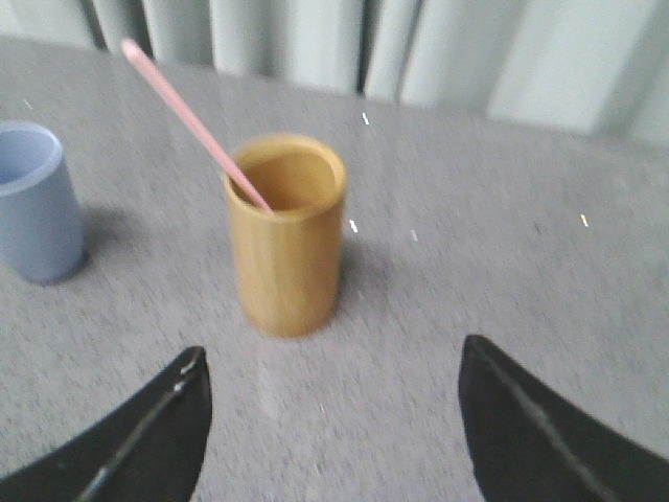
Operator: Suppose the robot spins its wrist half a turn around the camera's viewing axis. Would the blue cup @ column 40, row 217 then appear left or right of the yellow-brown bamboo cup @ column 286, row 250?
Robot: Right
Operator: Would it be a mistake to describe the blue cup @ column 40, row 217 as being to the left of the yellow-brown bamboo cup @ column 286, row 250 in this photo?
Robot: No
